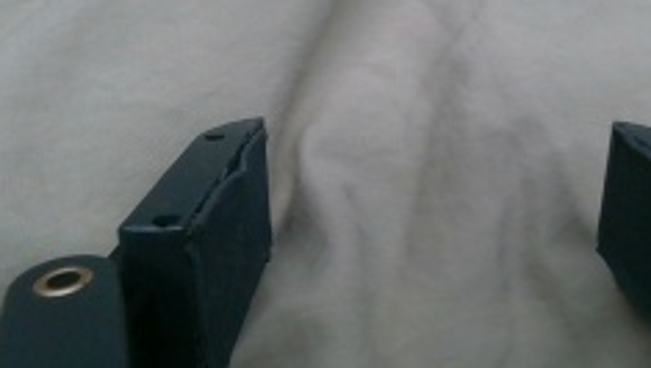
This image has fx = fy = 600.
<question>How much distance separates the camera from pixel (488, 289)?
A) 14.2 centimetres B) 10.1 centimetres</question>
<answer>B) 10.1 centimetres</answer>
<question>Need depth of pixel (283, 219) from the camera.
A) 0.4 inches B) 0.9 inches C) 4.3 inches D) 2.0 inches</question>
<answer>C) 4.3 inches</answer>
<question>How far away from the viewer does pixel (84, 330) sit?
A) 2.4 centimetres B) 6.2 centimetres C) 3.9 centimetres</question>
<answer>B) 6.2 centimetres</answer>
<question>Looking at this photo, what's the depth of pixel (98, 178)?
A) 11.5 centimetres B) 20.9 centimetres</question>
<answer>A) 11.5 centimetres</answer>
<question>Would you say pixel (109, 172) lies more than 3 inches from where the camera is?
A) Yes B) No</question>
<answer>A) Yes</answer>
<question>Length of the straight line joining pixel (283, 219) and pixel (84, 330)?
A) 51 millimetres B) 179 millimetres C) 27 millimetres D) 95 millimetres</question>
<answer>A) 51 millimetres</answer>
